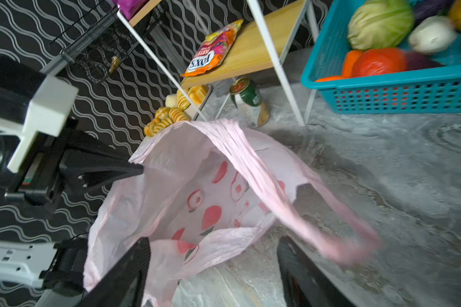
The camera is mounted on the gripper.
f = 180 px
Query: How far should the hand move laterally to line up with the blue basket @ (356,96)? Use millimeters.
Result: right: 241
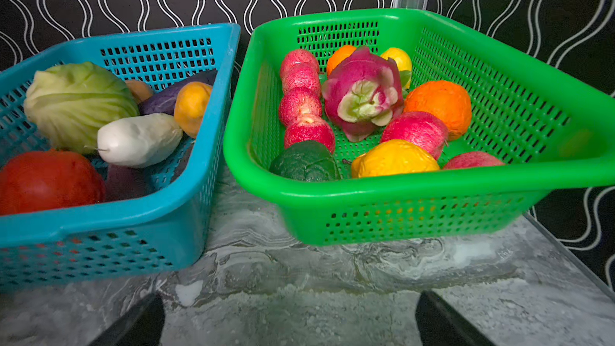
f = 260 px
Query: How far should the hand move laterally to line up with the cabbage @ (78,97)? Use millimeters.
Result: left: 214
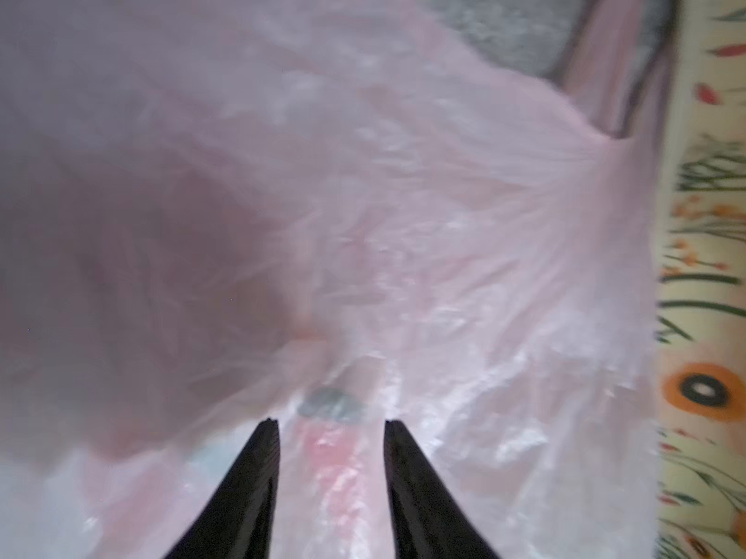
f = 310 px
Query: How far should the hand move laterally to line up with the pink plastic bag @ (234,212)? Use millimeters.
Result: left: 33
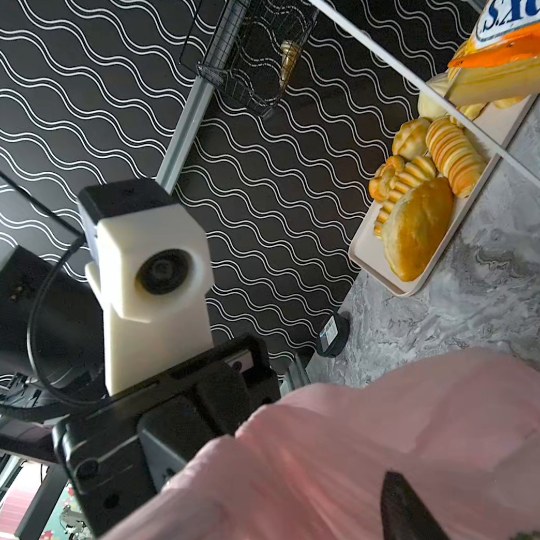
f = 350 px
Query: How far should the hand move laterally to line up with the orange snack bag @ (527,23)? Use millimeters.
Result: right: 154
